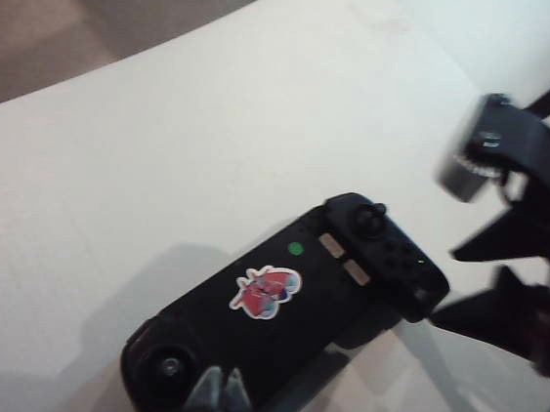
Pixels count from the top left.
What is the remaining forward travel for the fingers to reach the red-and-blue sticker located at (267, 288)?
Roughly 0.167m.
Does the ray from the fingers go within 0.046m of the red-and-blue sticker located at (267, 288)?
No.
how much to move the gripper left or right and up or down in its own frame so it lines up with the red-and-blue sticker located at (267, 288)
0.008m right, 0.106m down.
